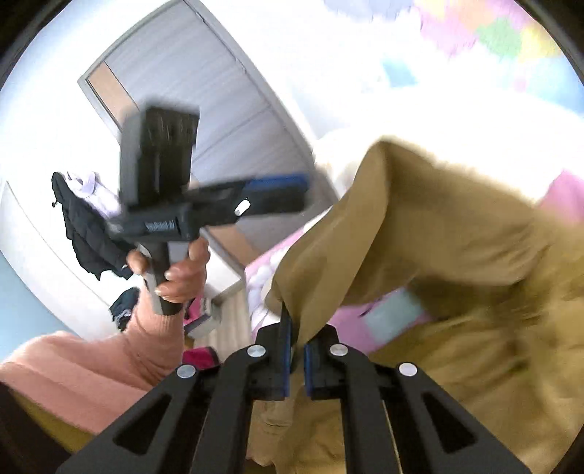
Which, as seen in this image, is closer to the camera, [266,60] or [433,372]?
[433,372]

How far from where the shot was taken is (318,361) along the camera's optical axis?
0.079m

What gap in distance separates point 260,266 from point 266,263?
14 mm

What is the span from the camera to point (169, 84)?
0.863 m

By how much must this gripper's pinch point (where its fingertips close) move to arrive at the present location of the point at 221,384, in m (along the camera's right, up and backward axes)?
(-0.024, -0.007, 0.068)

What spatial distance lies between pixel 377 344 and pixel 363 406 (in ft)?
0.617

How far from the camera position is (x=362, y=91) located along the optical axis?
478mm

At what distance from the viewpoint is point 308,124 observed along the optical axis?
1062 millimetres

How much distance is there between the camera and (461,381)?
12.6 cm

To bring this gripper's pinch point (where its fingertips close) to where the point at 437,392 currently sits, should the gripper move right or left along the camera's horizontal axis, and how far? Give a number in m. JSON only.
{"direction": "right", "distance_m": 0.046}

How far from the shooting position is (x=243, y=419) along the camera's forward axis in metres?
0.050

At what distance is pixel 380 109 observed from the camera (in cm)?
47.3

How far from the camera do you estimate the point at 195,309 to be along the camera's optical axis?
1.336 metres

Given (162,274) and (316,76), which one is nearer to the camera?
(162,274)

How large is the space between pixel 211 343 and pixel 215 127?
4.307ft

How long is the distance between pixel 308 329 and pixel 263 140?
1243 mm

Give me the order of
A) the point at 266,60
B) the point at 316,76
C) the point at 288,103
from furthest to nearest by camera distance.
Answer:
the point at 288,103 > the point at 266,60 > the point at 316,76

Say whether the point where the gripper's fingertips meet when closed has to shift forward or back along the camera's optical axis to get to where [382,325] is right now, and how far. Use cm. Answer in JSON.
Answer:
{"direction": "forward", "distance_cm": 9.9}

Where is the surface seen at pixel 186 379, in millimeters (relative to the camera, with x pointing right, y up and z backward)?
(-36, -44, -62)

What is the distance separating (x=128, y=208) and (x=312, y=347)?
16.7cm

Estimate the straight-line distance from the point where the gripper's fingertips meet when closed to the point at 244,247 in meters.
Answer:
1.431

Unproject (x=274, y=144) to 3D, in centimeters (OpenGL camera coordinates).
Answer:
(-9.6, 58.8, -116.9)

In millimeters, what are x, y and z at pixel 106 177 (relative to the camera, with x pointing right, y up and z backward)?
(-1074, 418, -927)

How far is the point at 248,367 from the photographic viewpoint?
0.236 feet

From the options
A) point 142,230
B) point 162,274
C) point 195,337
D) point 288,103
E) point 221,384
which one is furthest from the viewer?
point 195,337

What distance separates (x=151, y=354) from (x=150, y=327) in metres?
0.052
